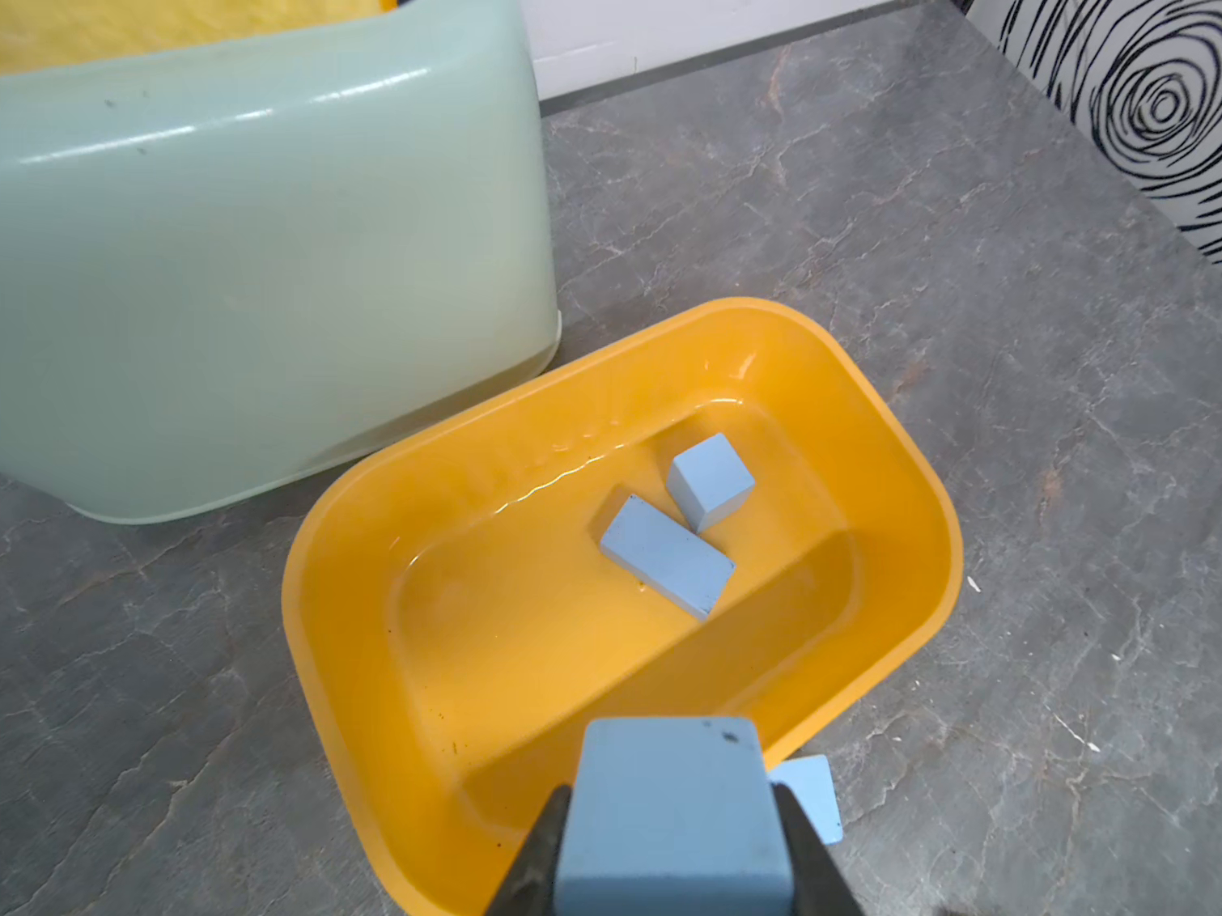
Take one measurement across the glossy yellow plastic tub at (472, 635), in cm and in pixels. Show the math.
True size ~ 24.4 cm
Edges: (326, 749), (899, 426)
Size in pixels = sqrt((899 - 326)**2 + (749 - 426)**2) = 658 px
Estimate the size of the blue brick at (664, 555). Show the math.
True size ~ 5.9 cm
Edges: (613, 520), (720, 593)
Size in pixels = sqrt((720 - 613)**2 + (593 - 520)**2) = 130 px
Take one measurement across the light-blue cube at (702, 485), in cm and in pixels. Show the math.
True size ~ 3.7 cm
Edges: (676, 503), (741, 460)
Size in pixels = sqrt((741 - 676)**2 + (503 - 460)**2) = 78 px
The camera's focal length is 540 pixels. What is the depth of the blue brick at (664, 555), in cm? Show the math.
Depth = focal length * true size / size in pixels = 540 * 5.9 / 130 = 24.5 cm
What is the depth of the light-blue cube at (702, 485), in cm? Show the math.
Depth = focal length * true size / size in pixels = 540 * 3.7 / 78 = 25.6 cm
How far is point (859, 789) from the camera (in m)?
0.250
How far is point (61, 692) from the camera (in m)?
0.221
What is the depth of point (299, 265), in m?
0.167
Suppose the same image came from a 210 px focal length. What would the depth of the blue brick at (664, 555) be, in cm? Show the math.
Depth = focal length * true size / size in pixels = 210 * 5.9 / 130 = 9.5 cm
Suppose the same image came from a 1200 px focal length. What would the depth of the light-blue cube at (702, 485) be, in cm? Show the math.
Depth = focal length * true size / size in pixels = 1200 * 3.7 / 78 = 56.9 cm
